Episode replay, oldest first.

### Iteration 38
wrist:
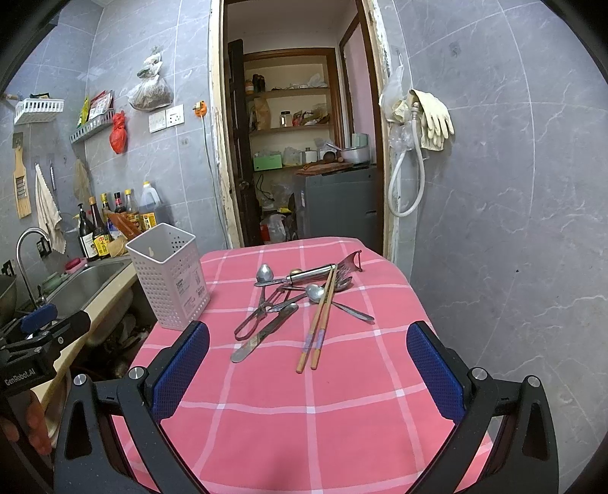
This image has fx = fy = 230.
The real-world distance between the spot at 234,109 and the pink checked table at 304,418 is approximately 178.8 centimeters.
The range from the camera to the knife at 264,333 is 34.0 centimeters.
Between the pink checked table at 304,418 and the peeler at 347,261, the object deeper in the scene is the peeler.

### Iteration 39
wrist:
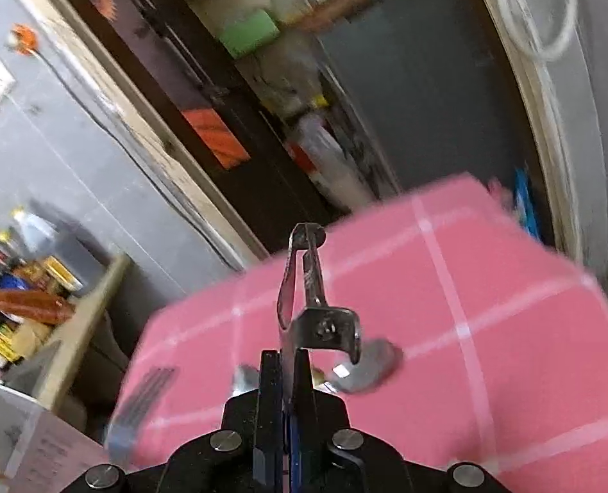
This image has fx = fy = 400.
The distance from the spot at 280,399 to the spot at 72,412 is 78.6 centimeters.
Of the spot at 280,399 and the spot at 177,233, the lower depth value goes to the spot at 280,399.

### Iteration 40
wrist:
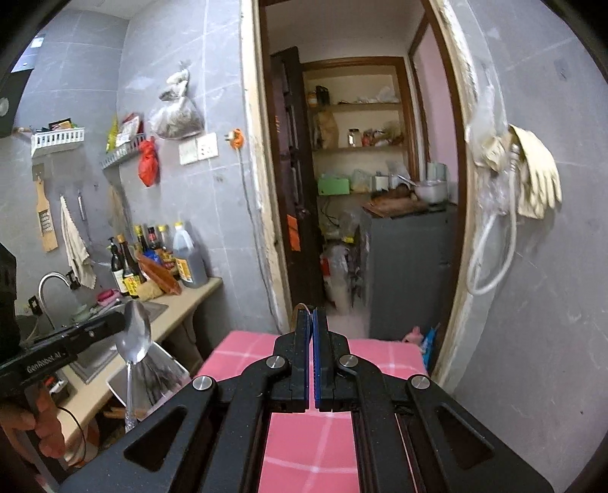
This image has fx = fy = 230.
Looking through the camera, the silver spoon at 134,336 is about 15.4 centimeters away.
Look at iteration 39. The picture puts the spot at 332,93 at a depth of 160.1 centimeters.
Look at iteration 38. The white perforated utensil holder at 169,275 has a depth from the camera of 31.6 centimeters.
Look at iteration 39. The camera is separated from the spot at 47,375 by 58.8 centimeters.
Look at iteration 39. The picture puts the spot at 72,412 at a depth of 65.2 centimeters.
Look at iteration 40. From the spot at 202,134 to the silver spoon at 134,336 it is 75.5 centimeters.
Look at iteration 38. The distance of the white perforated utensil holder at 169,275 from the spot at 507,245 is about 78.4 centimeters.
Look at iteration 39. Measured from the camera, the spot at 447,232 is 30.6 centimeters away.
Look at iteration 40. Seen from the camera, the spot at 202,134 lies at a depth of 67.8 centimeters.
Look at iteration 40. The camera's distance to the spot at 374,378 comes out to 6.8 centimeters.
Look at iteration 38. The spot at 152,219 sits 79.0 centimeters from the camera.
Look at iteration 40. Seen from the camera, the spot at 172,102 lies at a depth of 58.7 centimeters.
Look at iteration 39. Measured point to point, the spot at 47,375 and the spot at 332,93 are 147.8 centimeters apart.
